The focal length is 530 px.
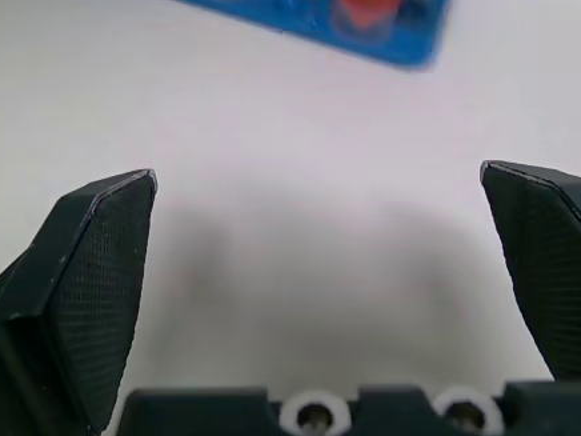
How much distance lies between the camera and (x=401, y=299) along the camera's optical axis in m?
0.14

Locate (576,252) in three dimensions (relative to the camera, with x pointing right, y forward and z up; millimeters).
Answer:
(39, 74, -5)

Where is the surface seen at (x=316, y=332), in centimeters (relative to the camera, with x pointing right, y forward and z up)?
(0.6, 13.1, -2.8)

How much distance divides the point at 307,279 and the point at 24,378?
8.5cm

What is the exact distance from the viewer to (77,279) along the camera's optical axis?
68 millimetres

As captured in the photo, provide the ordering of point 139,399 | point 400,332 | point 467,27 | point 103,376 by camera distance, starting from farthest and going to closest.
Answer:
1. point 467,27
2. point 400,332
3. point 103,376
4. point 139,399

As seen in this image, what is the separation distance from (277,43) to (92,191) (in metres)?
0.15

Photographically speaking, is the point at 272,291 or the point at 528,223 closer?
the point at 528,223

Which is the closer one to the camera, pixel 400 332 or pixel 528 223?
pixel 528 223

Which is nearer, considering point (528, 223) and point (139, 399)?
point (139, 399)

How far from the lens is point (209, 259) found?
0.456ft

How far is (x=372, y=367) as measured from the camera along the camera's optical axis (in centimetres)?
12.7

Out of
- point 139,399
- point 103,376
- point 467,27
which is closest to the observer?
point 139,399

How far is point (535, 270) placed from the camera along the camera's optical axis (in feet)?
0.28

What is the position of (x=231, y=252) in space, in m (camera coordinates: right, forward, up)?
(-0.016, 0.141, -0.009)

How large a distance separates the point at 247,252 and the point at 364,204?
39mm

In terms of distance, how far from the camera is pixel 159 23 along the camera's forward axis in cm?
21.1

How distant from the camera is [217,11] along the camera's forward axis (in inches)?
8.74

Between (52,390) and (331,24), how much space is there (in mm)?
192

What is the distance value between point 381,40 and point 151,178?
14.8 centimetres

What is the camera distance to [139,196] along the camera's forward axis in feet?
0.32

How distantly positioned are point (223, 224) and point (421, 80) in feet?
0.37

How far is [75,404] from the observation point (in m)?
0.07
